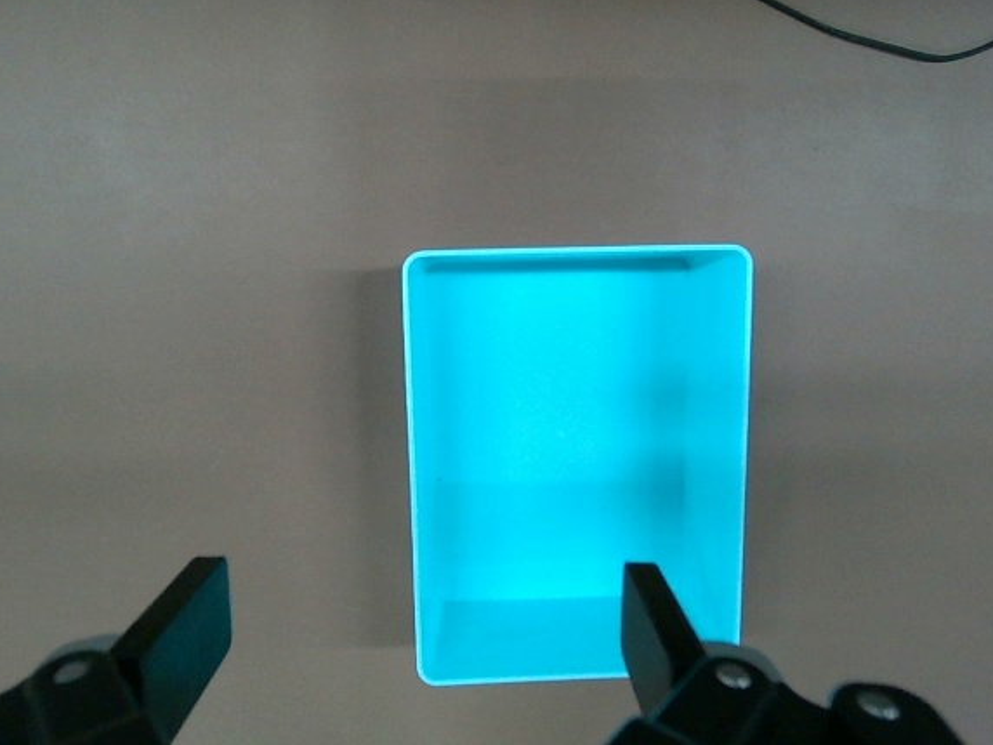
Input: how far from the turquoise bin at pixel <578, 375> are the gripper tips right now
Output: approximately 40.7 cm
